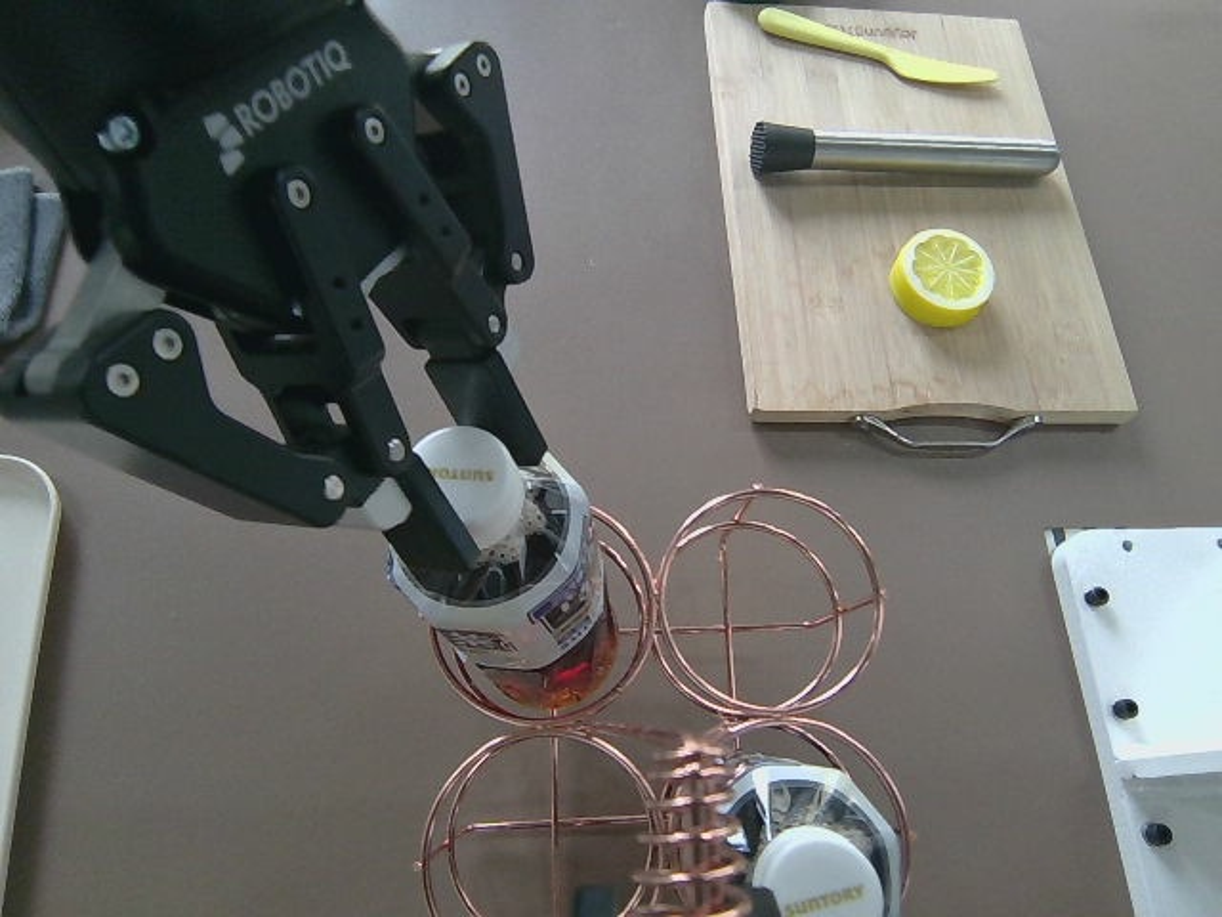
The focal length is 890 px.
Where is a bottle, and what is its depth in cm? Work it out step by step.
Position in the image: (524, 616)
Opposite edges: (438, 631), (583, 493)
Apparent span = √((583 − 438)² + (631 − 493)²) = 200 px
Physical span ≈ 6.2 cm
Depth = focal length × physical span / apparent span = 890 × 6.2 / 200 = 27.6 cm
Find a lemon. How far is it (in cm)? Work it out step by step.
Position in the image: (944, 268)
Opposite edges: (897, 256), (986, 300)
Apparent span = √((986 − 897)² + (300 − 256)²) = 99 px
Physical span ≈ 5.9 cm
Depth = focal length × physical span / apparent span = 890 × 5.9 / 99 = 53.0 cm
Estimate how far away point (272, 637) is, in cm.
44.7
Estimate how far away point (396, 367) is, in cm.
51.4
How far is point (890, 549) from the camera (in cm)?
50.1
